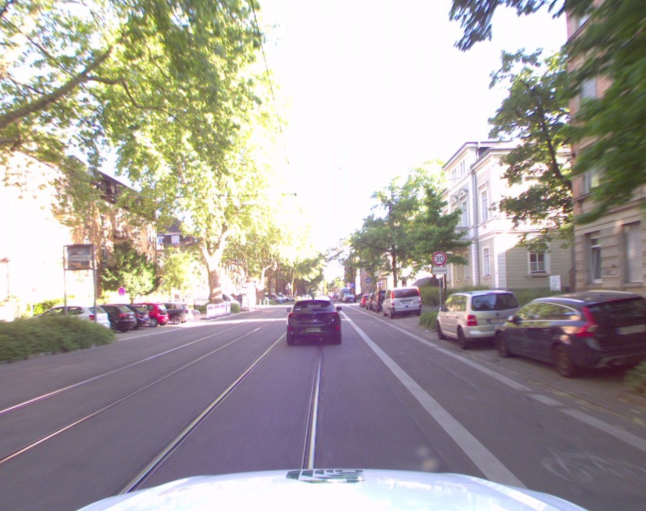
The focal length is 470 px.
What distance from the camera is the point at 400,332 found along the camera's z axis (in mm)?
19038

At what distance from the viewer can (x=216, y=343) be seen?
620 inches

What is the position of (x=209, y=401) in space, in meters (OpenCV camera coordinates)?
(-1.69, 2.16, 6.87)

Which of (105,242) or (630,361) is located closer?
(630,361)

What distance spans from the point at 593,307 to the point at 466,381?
8.38 ft

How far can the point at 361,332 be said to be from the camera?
18782 millimetres

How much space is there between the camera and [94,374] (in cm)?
994

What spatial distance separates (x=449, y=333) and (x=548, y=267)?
692 inches

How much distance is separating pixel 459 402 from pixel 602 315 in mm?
3529

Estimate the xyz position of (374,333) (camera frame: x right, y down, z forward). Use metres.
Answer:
(2.01, 3.04, 18.09)

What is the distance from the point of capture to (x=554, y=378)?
8559mm

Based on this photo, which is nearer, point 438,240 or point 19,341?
point 19,341

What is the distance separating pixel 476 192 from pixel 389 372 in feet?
88.4

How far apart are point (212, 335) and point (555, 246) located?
72.0 feet

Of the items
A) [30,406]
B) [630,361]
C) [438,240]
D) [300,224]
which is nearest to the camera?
[30,406]

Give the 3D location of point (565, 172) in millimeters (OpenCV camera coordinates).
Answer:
(3813, -1263, 7544)

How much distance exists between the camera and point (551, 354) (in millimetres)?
9076

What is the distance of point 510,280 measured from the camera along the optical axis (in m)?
29.3

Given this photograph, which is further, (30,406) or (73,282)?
(73,282)

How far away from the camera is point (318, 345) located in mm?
14250

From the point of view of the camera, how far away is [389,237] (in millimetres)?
33962

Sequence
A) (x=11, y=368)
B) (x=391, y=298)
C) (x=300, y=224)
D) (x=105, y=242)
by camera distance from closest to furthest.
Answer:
(x=11, y=368)
(x=391, y=298)
(x=105, y=242)
(x=300, y=224)

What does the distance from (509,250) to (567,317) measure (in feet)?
72.2
